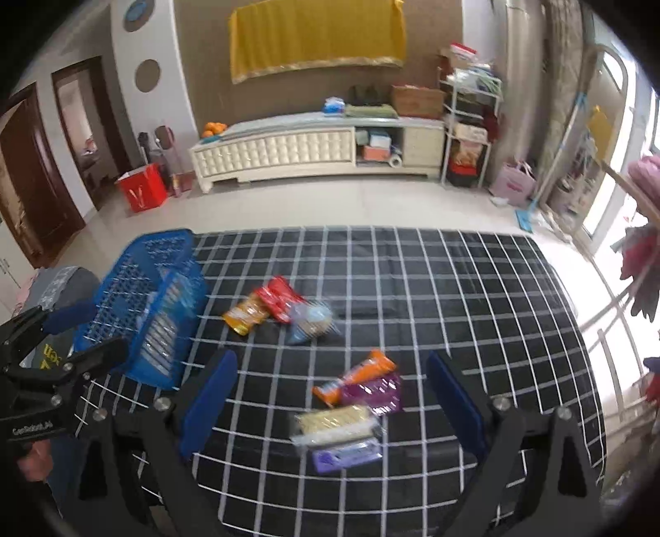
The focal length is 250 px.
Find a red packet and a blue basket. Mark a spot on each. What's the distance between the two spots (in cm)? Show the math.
Red packet: pixel (278, 295), depth: about 41.9 cm
Blue basket: pixel (147, 293), depth: about 42.0 cm
Gap across the image: about 28.8 cm
Depth gap = 42.0 - 41.9 = 0.1 cm
Total distance = sqrt(gap across the image^2 + depth gap^2) = sqrt(28.8^2 + 0.1^2) = 28.8 cm
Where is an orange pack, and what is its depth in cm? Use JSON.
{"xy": [376, 364], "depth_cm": 31.8}
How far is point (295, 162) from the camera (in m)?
1.522
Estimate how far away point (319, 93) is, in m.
1.426
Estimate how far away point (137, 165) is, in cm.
243.8
